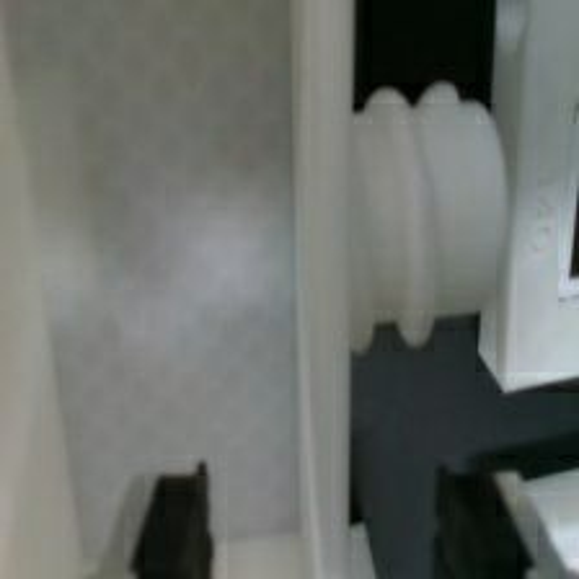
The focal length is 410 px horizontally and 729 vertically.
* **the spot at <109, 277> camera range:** 9.6 centimetres
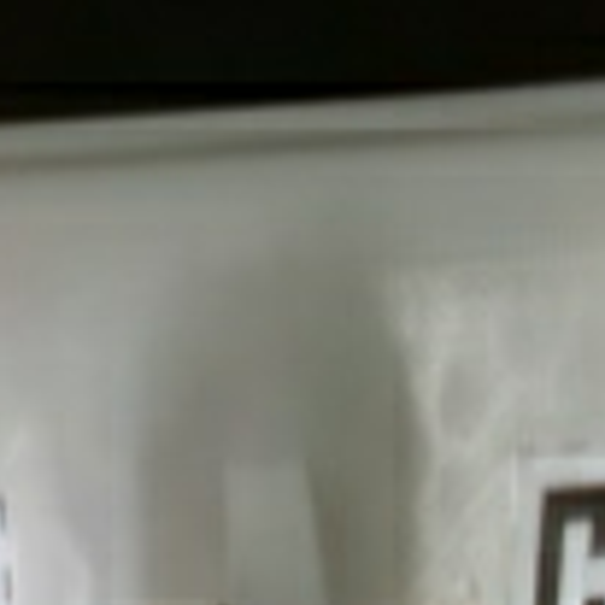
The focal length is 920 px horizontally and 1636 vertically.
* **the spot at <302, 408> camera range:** 8.4 centimetres
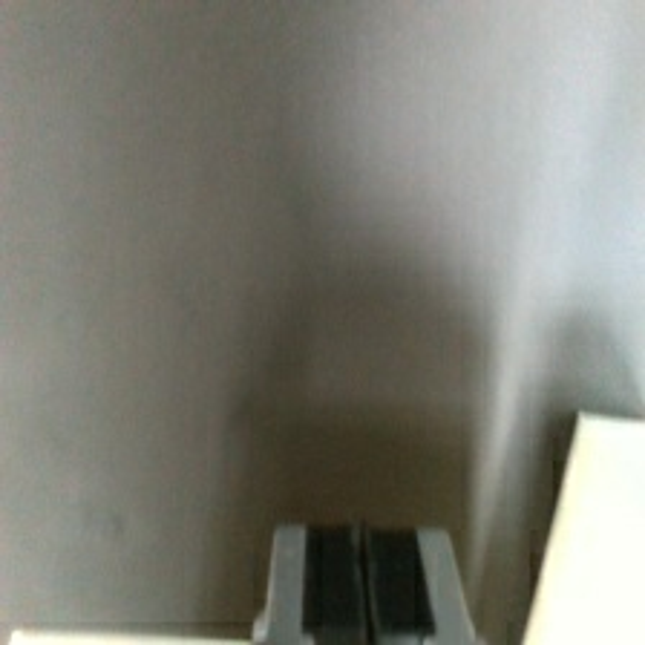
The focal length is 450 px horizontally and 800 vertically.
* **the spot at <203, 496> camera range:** 12.6 centimetres
